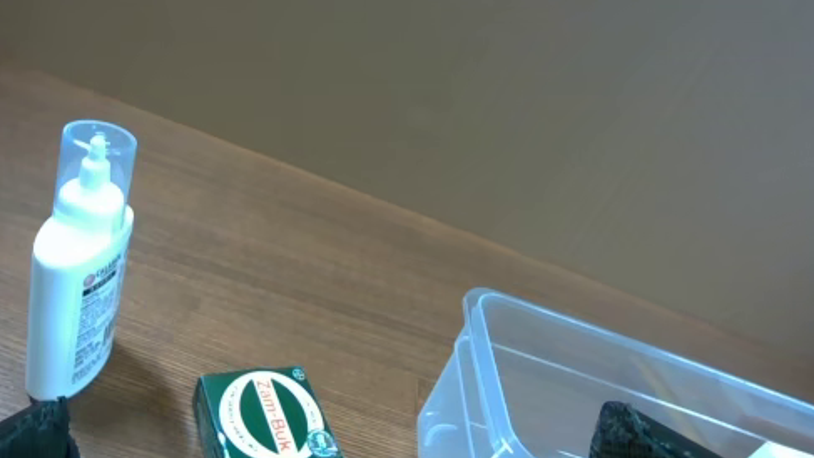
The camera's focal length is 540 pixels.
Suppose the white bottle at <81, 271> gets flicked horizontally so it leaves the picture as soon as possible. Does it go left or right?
left
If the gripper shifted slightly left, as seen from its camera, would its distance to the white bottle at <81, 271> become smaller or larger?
smaller
